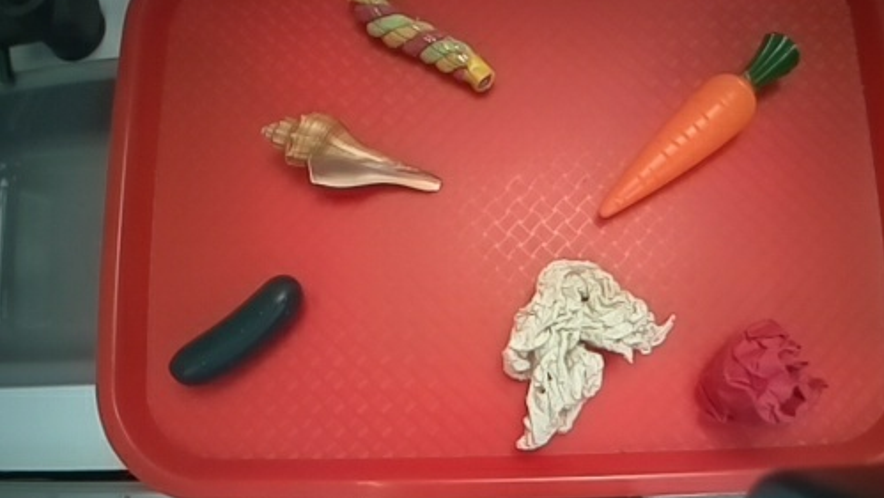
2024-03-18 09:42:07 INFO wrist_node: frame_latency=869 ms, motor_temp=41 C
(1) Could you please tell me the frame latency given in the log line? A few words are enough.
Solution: 869 ms
(2) Set the gripper width for the dark green pickle-shaped toy located at <236, 332>: how wide is it, in mm?
Solution: 21 mm
(3) Does a 30 mm opening suffice to grasp the red crumpled ball located at <760, 378> across its width? Answer yes or no.
Solution: no
(4) What distance separates the red tray located at <518, 470> from the camera, in mm?
Solution: 268 mm
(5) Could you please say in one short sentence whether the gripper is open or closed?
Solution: It isn't possible to tell, because the gripper's jaws can't be seen clearly.
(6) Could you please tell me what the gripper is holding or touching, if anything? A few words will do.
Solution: Nothing that can be seen
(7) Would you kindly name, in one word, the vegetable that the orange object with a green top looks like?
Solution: Carrot
